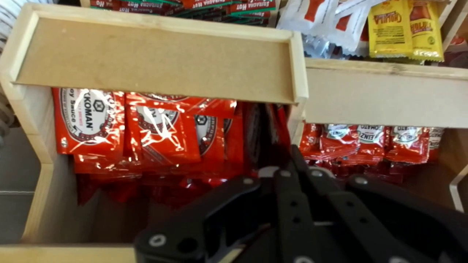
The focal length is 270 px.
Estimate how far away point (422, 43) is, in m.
0.248
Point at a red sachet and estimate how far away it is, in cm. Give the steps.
Location: (90, 113)
Edges: (55, 121), (124, 122)
Size in the image = sqrt((124 - 55)^2 + (122 - 121)^2) = 69 px
Physical size: about 4.6 cm
Depth = focal length * physical size / size in the image = 270 * 4.6 / 69 = 18.0 cm
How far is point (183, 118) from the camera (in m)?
0.174
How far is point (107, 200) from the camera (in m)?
0.254
